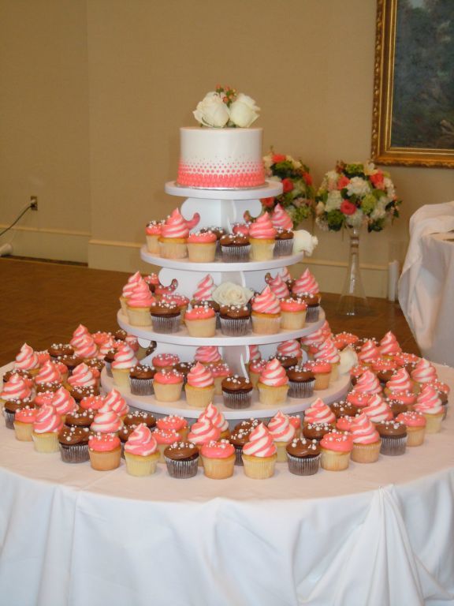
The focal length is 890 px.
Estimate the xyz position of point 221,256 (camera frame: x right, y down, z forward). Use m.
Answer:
(-0.02, -0.18, 3.36)

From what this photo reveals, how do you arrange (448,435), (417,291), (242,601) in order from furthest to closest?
(417,291) → (448,435) → (242,601)

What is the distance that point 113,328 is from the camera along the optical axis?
6.93 metres

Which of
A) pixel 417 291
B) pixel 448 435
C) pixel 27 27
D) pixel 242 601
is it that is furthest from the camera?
pixel 27 27

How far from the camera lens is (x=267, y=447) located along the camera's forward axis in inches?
111

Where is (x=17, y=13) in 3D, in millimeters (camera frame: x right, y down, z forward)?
(-2275, -3140, 9688)

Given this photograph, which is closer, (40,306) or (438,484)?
(438,484)

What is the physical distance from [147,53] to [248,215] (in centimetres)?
567

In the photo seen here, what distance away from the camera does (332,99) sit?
8.02m

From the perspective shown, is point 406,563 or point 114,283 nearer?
point 406,563

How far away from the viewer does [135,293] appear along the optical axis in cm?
335

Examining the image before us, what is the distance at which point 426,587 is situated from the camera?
2826 mm

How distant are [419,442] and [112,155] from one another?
6582mm

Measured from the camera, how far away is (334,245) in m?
8.34

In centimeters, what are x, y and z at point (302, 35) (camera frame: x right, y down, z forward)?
(68, -240, 801)

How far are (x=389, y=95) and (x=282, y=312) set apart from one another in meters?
4.93

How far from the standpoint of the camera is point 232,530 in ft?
8.67

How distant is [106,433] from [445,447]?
3.88 ft

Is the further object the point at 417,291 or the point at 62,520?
the point at 417,291

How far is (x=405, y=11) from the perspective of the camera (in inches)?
296

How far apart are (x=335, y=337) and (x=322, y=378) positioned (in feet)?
2.84

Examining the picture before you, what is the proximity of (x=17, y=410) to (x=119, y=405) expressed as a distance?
37cm

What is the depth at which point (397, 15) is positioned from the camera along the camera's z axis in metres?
7.55
